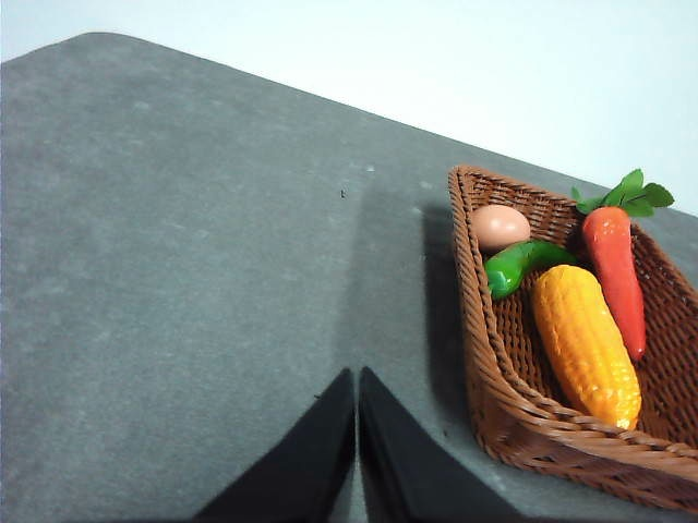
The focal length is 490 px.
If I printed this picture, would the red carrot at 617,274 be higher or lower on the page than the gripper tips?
The red carrot at 617,274 is higher in the picture.

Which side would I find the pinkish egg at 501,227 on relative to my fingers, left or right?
Pretty sure it's right.

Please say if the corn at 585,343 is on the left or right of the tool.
Right, that's it.

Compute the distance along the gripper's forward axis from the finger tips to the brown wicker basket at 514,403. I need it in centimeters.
Estimated 8 centimeters.

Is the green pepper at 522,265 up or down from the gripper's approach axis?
It's down.

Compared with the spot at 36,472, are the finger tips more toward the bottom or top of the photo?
The finger tips are closer to the top edge than the spot at 36,472.

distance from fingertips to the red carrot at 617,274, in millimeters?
Looks like 348 millimeters.

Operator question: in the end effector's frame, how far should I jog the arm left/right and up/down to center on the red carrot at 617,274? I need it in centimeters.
The alignment correction needed for the red carrot at 617,274 in the gripper frame is 21 centimeters to the right and 8 centimeters down.

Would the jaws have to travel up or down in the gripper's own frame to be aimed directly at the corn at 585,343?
In the end effector's frame, pointing straight at the corn at 585,343 requires the gripper to move down.

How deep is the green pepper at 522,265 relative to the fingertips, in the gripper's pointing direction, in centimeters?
About 25 centimeters, forward only.

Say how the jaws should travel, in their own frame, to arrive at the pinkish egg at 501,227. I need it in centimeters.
Go 12 centimeters to the right, 5 centimeters down and 30 centimeters forward.

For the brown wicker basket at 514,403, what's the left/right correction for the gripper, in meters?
Best guess: 0.07 meters to the right.

